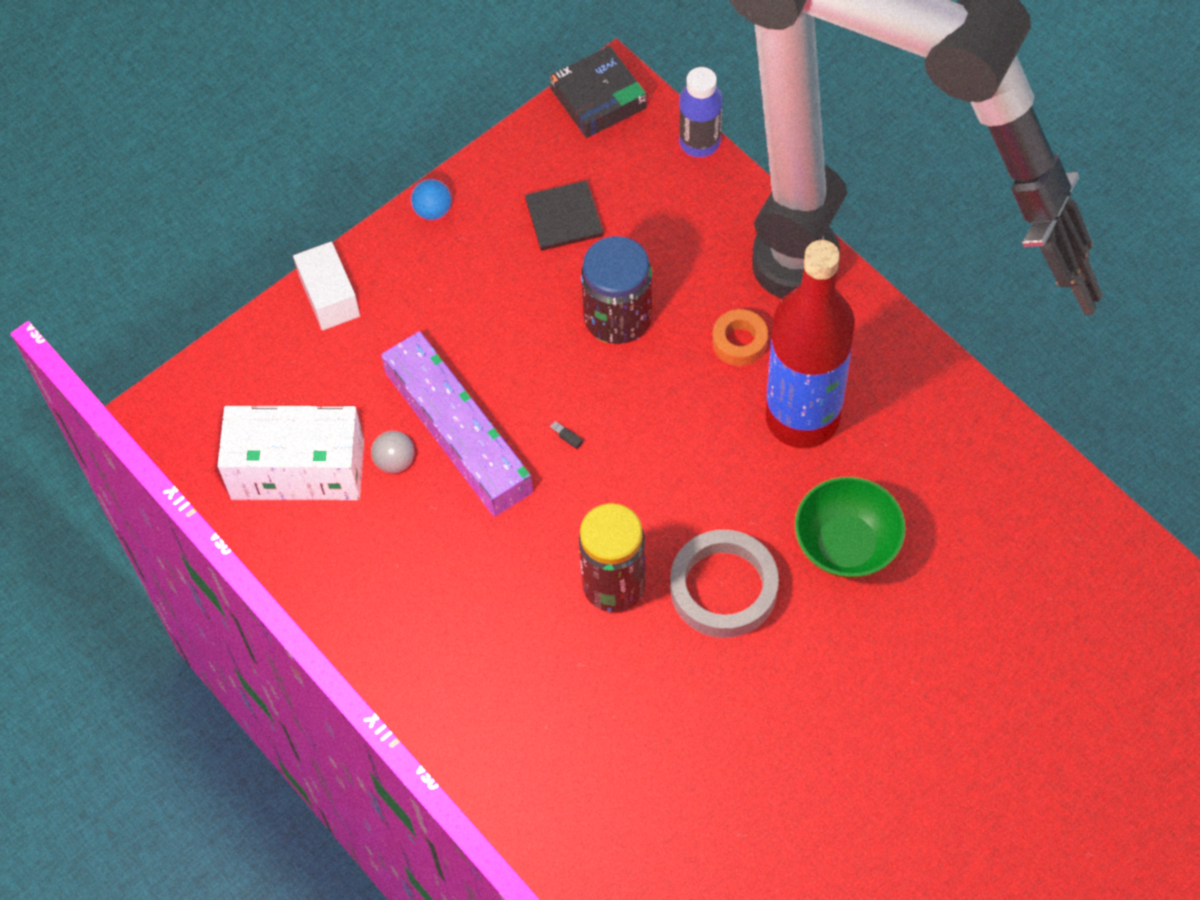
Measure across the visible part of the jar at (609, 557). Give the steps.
Real size ≈ 5.9 cm
Endpoints: (580, 558), (644, 557)
Size in pixels = √((644 - 580)² + (558 - 557)²) = 64 px
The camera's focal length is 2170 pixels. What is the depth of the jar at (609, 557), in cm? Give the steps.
Depth = focal length × real size / size in pixels = 2170 × 5.9 / 64 = 200.0 cm
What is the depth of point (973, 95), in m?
1.899
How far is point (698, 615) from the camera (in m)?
2.069
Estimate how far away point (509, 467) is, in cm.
212.8
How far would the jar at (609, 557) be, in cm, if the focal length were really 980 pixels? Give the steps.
Depth = focal length × real size / size in pixels = 980 × 5.9 / 64 = 90.3 cm
